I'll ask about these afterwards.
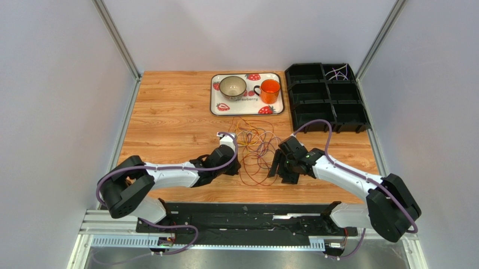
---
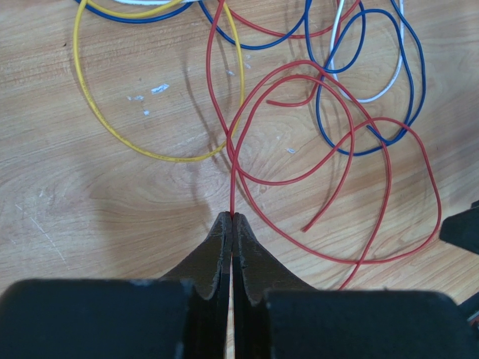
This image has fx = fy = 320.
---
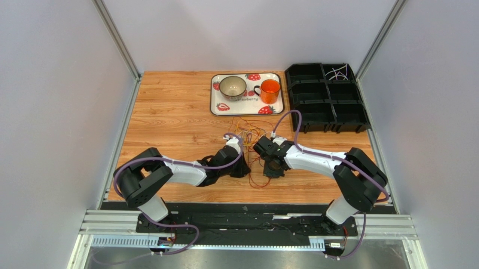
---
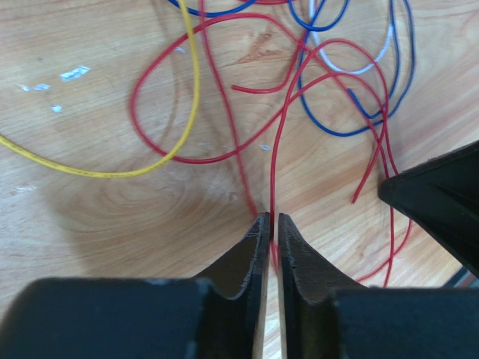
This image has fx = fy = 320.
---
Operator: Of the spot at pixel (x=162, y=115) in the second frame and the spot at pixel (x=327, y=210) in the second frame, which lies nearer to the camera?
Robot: the spot at pixel (x=162, y=115) in the second frame
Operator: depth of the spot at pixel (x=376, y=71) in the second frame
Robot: It's 207 mm away.
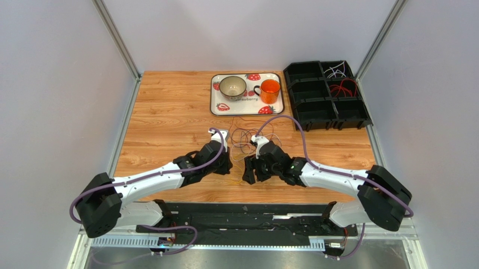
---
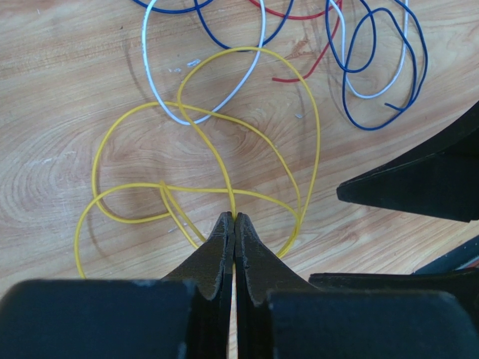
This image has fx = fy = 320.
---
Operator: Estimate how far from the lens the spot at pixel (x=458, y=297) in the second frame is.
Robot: About 252 mm.
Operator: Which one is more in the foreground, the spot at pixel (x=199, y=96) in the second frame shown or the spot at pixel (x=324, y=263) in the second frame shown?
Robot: The spot at pixel (x=199, y=96) in the second frame shown is nearer.
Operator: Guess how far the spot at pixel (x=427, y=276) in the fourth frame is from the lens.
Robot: 224 mm or so.
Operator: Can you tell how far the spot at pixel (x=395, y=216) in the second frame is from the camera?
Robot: 221 mm from the camera.
